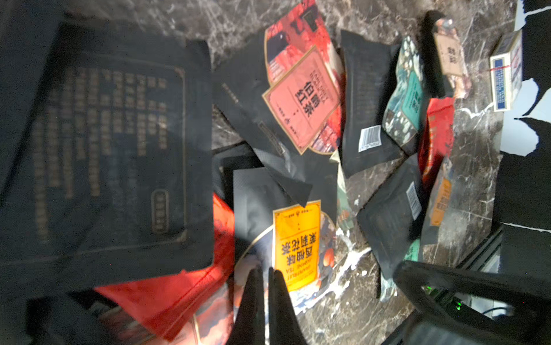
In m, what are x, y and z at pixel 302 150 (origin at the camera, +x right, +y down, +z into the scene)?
(0.016, -0.012, 0.117)

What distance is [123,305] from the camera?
2.92 inches

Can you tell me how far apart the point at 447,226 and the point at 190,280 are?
332mm

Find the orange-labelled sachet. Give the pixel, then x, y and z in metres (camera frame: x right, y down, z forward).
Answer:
(297, 243), at (0.013, 0.038, 0.115)

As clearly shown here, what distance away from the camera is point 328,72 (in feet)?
0.402

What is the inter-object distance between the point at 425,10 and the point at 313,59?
15.6cm

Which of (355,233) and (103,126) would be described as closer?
(103,126)

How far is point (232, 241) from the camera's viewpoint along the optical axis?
0.096m

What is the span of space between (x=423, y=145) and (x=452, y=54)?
85 mm

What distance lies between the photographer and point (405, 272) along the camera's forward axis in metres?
0.110

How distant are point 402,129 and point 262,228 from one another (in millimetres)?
155

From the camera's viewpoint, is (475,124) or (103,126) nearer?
(103,126)

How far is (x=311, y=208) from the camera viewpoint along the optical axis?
119 millimetres

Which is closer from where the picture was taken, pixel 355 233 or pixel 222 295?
pixel 222 295

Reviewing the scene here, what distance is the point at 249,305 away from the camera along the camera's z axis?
71mm

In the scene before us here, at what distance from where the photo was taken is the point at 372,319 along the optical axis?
0.196 metres

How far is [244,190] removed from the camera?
96mm

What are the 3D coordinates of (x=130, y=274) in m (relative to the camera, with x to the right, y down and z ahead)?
(-0.047, 0.030, 0.062)
